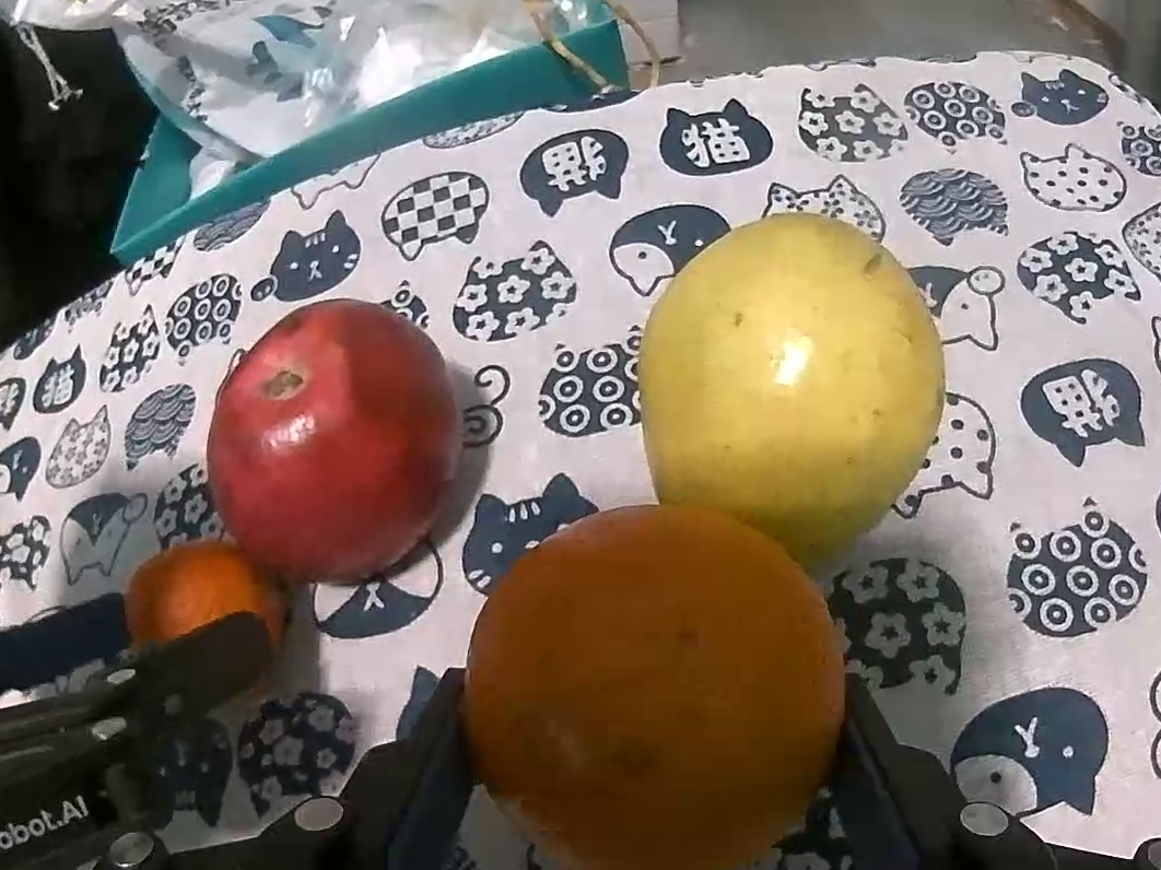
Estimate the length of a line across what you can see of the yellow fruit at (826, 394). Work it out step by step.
Physical span ≈ 6.5 cm
Endpoints: (650, 315), (931, 442)
Apparent span = √((931 − 650)² + (442 − 315)²) = 308 px
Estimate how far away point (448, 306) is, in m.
0.212
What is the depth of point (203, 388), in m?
0.215
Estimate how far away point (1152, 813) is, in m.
0.116
